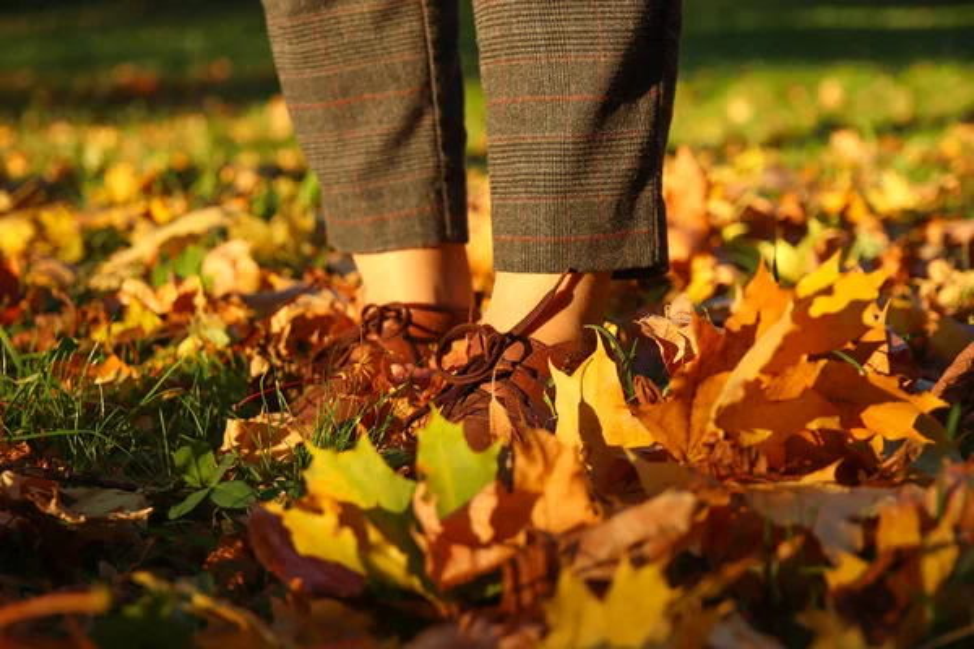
1. Find the depth of the brown dry leaf at (822, 511).
That's 0.831 metres.
2. Find the depth of the yellow maple leaf at (596, 406).
That's 0.934 metres.
3. Find the depth of the brown leather brogue shoe at (504, 375).
That's 1.051 metres.
4. Find the depth of the point at (309, 96).
That's 1.234 metres.
5. Find the depth of the point at (914, 416).
That's 0.885 metres.
6. Find the depth of the point at (325, 88).
That's 1.223 metres.
